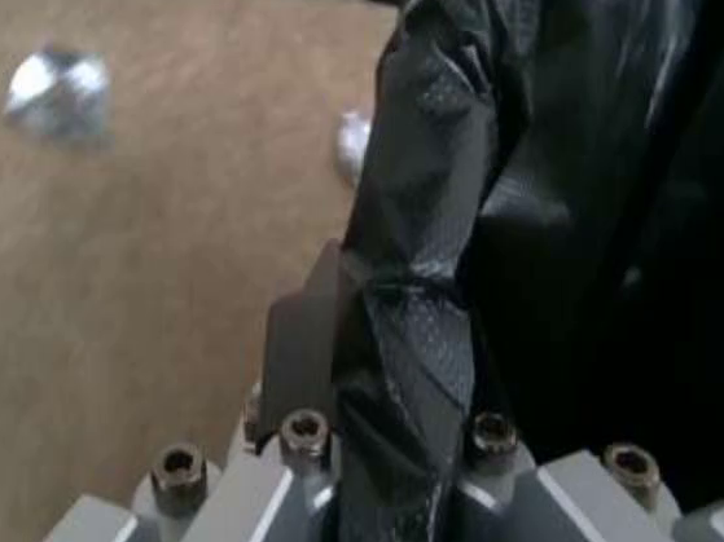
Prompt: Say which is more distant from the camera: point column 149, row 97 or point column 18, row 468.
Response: point column 149, row 97

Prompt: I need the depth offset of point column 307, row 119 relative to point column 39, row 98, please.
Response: 70 millimeters

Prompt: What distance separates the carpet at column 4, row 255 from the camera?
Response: 339 millimeters

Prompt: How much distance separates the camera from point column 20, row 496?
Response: 312 millimeters

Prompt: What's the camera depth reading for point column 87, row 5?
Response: 397 millimeters

